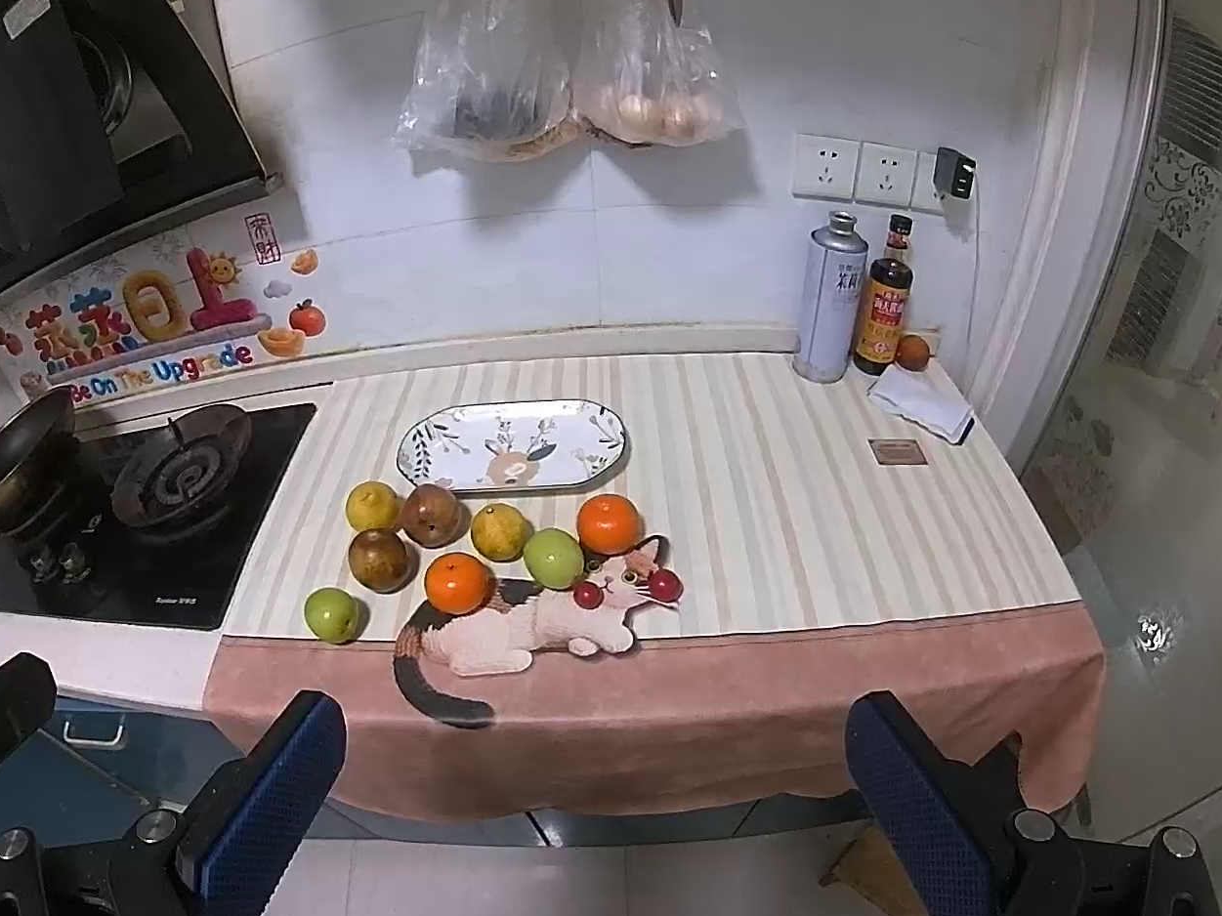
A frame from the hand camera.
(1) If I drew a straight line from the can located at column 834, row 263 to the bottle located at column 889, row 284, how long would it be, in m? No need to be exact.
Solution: 0.10 meters
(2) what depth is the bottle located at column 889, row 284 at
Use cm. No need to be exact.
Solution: 72 centimeters
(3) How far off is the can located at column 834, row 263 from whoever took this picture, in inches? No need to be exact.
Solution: 27 inches
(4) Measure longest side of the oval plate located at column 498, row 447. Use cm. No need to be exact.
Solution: 29 centimeters
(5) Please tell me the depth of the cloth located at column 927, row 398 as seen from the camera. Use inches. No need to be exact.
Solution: 30 inches
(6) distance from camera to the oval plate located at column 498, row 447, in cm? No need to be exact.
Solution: 75 centimeters
